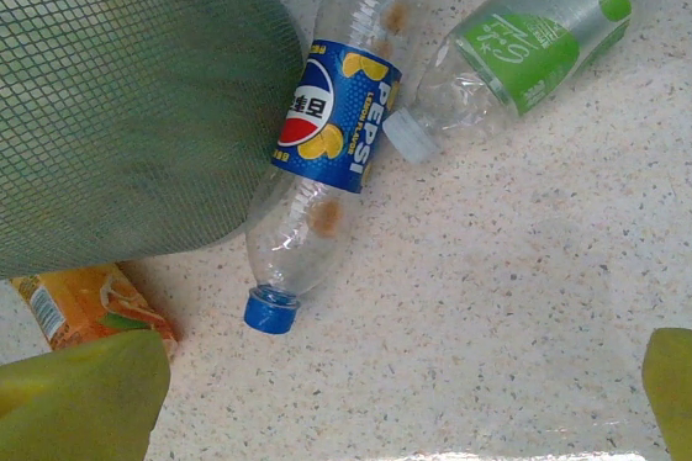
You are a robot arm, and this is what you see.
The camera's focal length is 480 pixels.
### How far to the left or right of where the gripper is pointing is the Pepsi bottle at column 327, row 152?
left: 4.0 cm

### how far in front of the tool tip is the Pepsi bottle at column 327, row 152, along the approach
around 17.5 cm

### How far is the green-labelled bottle at column 537, row 36 laterally from where the fingertips are?
right: 6.7 cm

